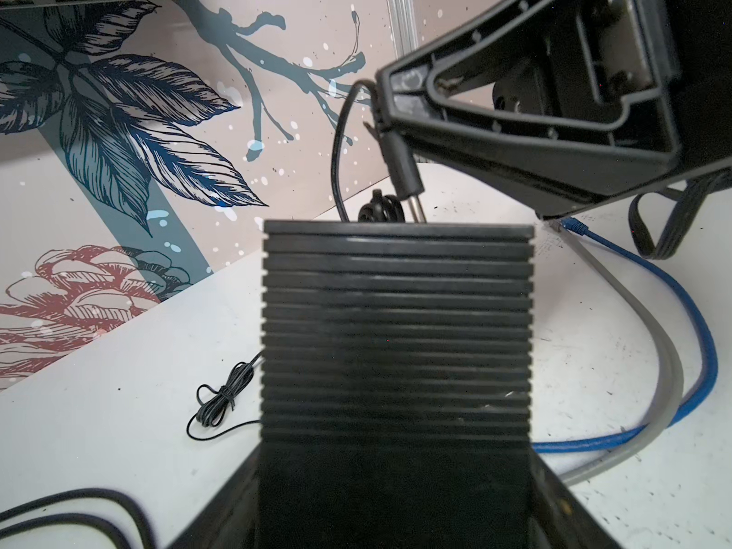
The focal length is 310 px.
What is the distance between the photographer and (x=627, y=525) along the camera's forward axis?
15.4cm

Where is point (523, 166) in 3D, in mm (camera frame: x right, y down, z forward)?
(47, -30, 88)

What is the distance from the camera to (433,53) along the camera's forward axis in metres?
0.084

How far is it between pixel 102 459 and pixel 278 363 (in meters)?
0.320

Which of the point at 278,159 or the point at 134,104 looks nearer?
the point at 134,104

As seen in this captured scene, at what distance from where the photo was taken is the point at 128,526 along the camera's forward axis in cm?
23.2

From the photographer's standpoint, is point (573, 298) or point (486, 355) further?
point (573, 298)

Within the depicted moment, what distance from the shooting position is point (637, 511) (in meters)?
0.157

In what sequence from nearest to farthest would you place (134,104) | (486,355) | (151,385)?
(486,355) → (151,385) → (134,104)

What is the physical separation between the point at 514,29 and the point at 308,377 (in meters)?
0.103

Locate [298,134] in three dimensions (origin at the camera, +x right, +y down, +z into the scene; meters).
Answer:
(-0.133, -0.261, 0.623)

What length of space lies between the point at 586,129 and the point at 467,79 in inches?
1.53

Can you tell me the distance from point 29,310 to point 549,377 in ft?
2.057

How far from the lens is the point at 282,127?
0.603 metres

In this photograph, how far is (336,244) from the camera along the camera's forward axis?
0.073 meters

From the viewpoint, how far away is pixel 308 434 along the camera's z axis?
7.5 centimetres

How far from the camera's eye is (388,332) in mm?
72

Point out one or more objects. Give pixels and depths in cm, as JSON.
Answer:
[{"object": "black barrel plug", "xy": [402, 166], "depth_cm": 8.7}, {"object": "switch", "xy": [395, 333], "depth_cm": 7.2}]
